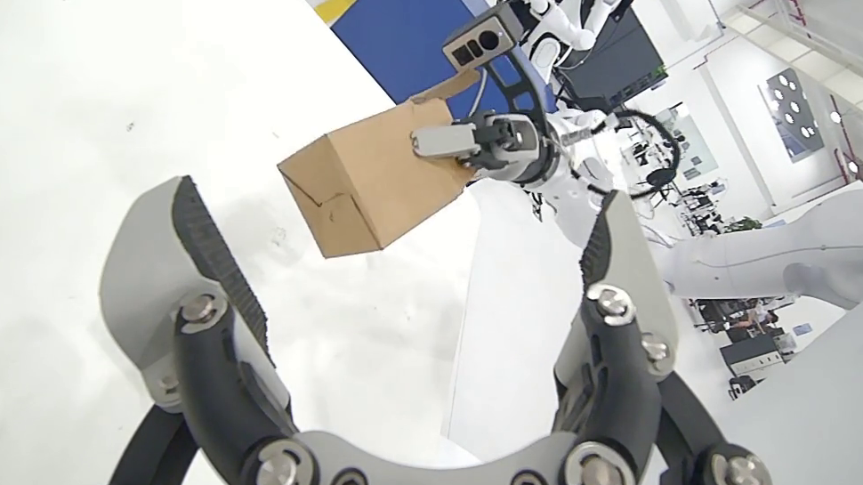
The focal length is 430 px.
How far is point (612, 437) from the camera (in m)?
0.07
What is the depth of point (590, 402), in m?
0.07
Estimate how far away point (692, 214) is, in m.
6.11
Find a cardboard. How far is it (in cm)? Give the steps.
Pixel: (359, 184)
Edges: (375, 114), (423, 220)
Span in pixels = sqrt((423 - 375)**2 + (220 - 114)**2) = 116 px
Actual span ~ 7.7 cm
Depth = focal length * actual span / span in pixels = 430 * 7.7 / 116 = 28.5 cm
